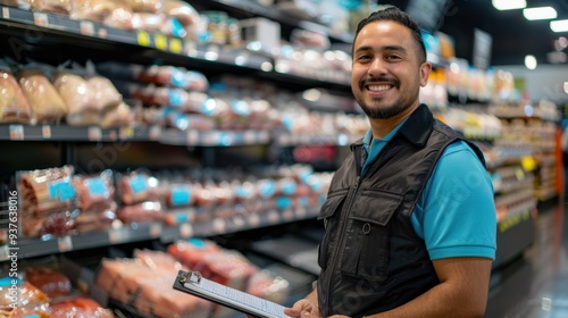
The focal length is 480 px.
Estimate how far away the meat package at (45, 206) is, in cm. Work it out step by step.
Edges: (45, 168), (45, 234)
Actual span ~ 27.2 cm
Span in the image = 234 - 168 = 66 px
Distance = focal length * actual span / span in the image = 480 * 27.2 / 66 = 197.8 cm
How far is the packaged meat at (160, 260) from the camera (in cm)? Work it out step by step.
Edges: (133, 257), (181, 264)
Actual span ~ 24.5 cm
Span in the image = sqrt((181 - 133)**2 + (264 - 257)**2) = 49 px
Distance = focal length * actual span / span in the image = 480 * 24.5 / 49 = 240.0 cm
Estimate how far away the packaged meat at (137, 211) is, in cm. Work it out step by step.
Edges: (117, 214), (163, 210)
Actual span ~ 23.1 cm
Span in the image = sqrt((163 - 117)**2 + (214 - 210)**2) = 46 px
Distance = focal length * actual span / span in the image = 480 * 23.1 / 46 = 241.0 cm
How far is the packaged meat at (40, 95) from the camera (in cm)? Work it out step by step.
Edges: (31, 68), (54, 122)
Actual span ~ 24.6 cm
Span in the image = sqrt((54 - 31)**2 + (122 - 68)**2) = 59 px
Distance = focal length * actual span / span in the image = 480 * 24.6 / 59 = 200.1 cm
